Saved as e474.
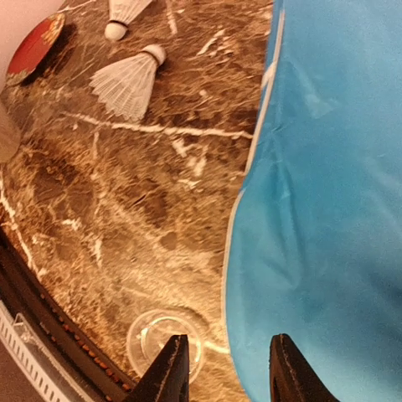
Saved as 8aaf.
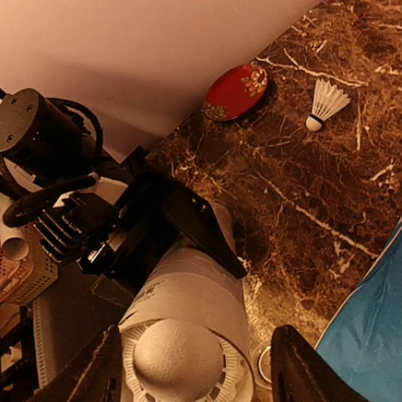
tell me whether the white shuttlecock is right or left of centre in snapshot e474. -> left
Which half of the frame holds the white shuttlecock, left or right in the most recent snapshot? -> right
